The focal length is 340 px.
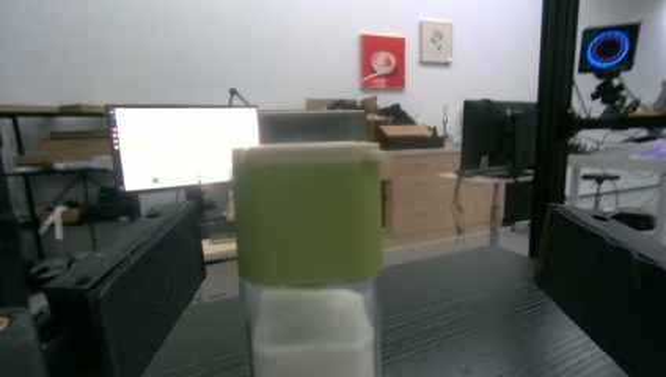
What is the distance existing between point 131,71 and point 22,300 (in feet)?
5.432

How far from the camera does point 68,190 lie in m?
2.544

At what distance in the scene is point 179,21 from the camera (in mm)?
2621

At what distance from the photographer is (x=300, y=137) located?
63.09 inches

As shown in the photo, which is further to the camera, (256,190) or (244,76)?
(244,76)

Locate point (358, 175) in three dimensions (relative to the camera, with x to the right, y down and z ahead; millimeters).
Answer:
(9, -5, 125)

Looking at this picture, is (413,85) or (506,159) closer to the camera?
(506,159)

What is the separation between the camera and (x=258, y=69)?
2.873 metres

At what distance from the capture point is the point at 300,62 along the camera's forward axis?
2.999 m

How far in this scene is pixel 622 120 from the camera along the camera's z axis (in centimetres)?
103.1

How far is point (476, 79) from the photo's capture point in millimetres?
3681

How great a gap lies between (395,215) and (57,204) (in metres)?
2.569

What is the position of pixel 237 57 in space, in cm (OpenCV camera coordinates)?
(-78.8, -108.7, 280.3)

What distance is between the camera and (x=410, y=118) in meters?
3.156

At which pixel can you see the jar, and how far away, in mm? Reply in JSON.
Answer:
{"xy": [305, 259], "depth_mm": 128}

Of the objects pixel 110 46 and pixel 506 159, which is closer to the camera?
pixel 506 159

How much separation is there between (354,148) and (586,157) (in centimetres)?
170.5

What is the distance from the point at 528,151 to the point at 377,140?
128.1 centimetres
